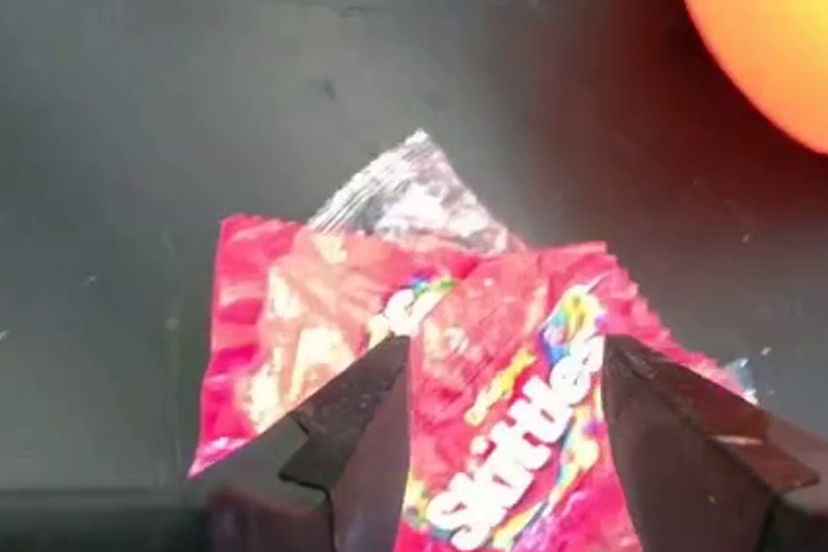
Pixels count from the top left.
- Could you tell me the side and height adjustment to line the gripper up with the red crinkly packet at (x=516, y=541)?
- 0.4 centimetres to the right; 5.1 centimetres down.
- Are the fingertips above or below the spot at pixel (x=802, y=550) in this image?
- Above.
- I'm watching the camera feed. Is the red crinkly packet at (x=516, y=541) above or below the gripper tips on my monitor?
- Below.
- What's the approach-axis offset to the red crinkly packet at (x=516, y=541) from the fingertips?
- 1.1 centimetres.
